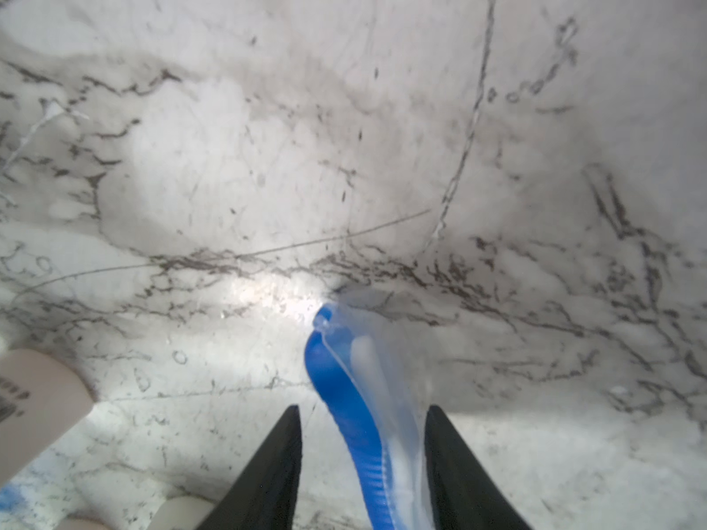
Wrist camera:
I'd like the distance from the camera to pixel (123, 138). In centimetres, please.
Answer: Roughly 8.6 centimetres
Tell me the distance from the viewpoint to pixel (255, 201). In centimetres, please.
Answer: Roughly 8.7 centimetres
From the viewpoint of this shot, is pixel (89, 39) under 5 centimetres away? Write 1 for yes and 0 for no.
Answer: 0
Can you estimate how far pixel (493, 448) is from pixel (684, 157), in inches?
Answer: Roughly 3.9 inches
